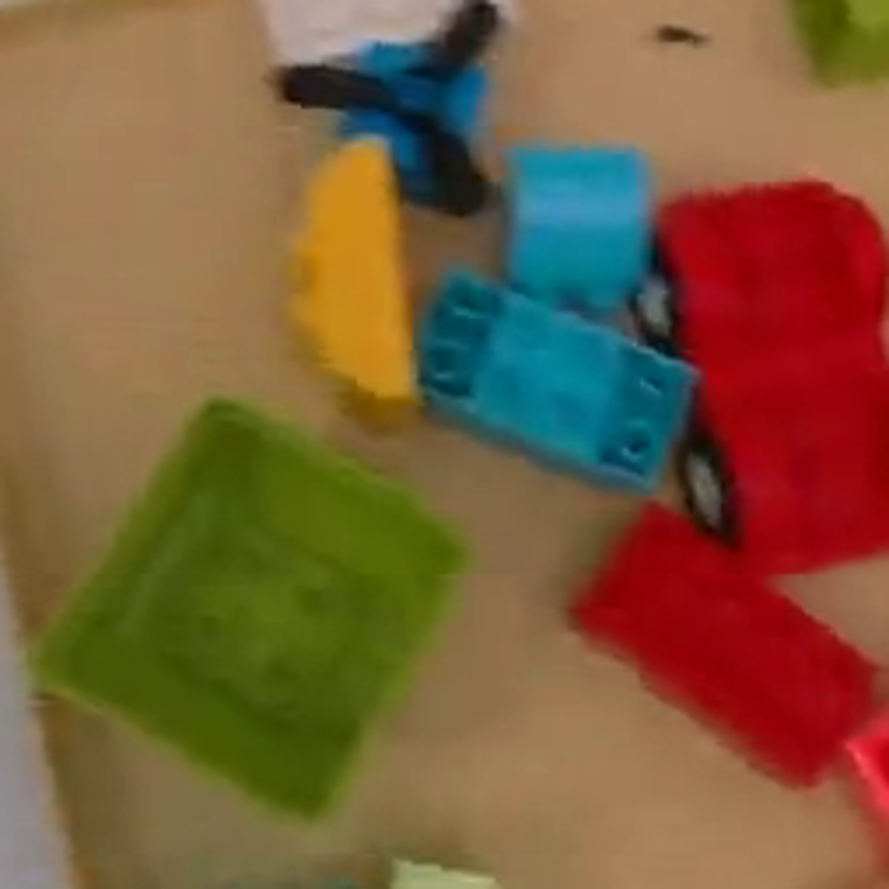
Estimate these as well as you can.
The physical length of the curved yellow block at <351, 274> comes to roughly 6.0 cm.
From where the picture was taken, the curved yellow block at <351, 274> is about 30.7 cm away.
